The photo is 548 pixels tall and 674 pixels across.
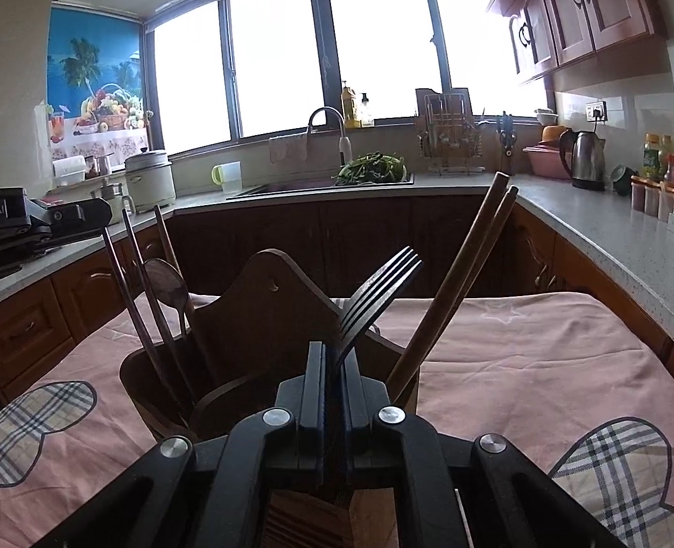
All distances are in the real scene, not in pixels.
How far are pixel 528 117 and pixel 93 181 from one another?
2.434 metres

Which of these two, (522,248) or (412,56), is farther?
(412,56)

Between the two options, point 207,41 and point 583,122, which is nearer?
point 583,122

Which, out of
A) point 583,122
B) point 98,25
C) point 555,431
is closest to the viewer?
point 555,431

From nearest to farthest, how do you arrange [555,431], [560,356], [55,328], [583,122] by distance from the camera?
[555,431] → [560,356] → [55,328] → [583,122]

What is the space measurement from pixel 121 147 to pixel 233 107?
81.1cm

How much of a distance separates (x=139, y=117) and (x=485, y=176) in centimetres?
224.1

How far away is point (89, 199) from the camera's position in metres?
0.147

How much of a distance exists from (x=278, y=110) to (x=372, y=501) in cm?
210.7

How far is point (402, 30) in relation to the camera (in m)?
1.508

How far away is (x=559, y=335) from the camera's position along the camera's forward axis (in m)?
0.332

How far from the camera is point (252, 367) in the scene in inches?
6.87

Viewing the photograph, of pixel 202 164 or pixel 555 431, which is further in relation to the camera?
pixel 202 164

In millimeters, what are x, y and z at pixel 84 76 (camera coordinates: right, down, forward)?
(-1536, -1207, 1307)

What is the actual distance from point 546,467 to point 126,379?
0.297 metres

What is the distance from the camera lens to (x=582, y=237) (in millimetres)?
496

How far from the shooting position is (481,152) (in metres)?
1.368

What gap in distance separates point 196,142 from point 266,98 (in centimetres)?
59.9

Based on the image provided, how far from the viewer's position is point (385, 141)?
5.216ft

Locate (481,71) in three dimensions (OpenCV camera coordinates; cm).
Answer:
(83.4, -113.6, 149.6)

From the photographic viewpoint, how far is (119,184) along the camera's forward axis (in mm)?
1289

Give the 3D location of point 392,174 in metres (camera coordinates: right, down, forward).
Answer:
(0.233, -0.413, 1.333)

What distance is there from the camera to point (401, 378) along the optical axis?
113 millimetres
